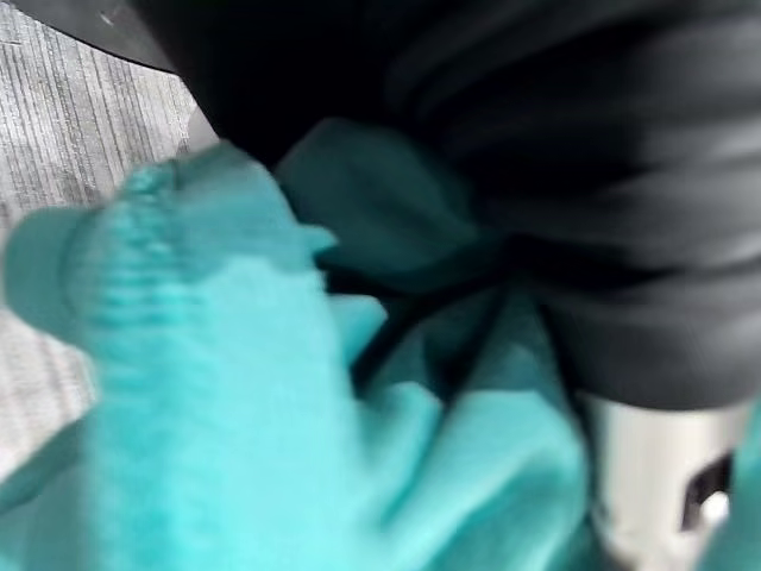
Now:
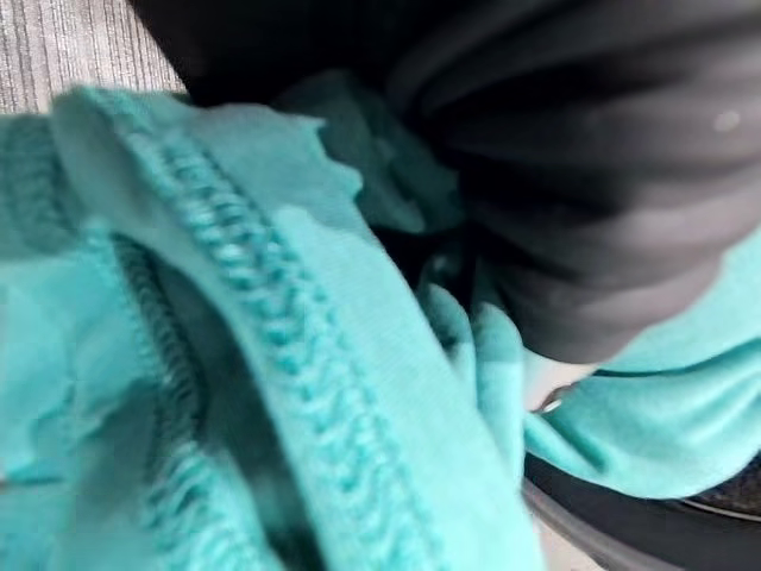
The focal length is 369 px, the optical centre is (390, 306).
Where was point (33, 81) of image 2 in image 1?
out of view
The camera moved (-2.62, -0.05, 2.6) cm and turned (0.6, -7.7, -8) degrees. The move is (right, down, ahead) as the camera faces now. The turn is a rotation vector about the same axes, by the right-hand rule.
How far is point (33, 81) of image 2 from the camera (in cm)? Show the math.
In image 1: out of view, so can't triangulate
Estimated depth: about 35.1 cm
